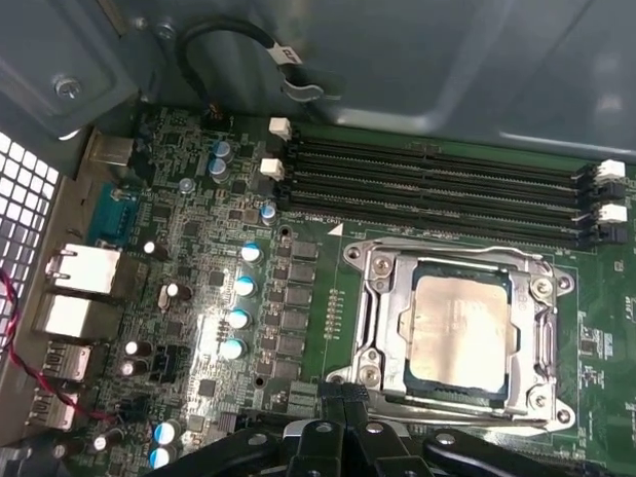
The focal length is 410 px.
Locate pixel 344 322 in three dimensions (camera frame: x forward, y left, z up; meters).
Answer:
(0.177, -0.012, -0.037)

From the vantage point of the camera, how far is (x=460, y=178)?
0.192m

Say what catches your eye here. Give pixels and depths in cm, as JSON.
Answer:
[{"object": "cpu", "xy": [461, 333], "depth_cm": 16.8}]

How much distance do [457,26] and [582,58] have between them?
0.149 feet

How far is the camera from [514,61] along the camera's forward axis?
148 mm

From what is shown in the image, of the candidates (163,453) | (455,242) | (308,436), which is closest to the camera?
(308,436)

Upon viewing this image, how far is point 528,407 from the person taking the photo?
0.534ft

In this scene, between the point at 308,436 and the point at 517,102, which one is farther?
the point at 517,102

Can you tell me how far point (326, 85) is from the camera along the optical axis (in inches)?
7.14

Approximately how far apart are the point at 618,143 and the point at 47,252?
0.814 ft

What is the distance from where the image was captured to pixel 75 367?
0.158 m

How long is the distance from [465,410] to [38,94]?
0.630 ft

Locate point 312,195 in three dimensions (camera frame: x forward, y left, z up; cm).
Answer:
(19.2, 0.2, 2.0)

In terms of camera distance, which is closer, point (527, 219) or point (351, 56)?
point (351, 56)

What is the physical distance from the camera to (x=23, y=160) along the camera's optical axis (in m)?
0.137

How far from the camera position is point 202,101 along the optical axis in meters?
0.184

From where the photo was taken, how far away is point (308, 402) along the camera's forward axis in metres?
0.169

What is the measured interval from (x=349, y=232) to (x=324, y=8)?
91 millimetres
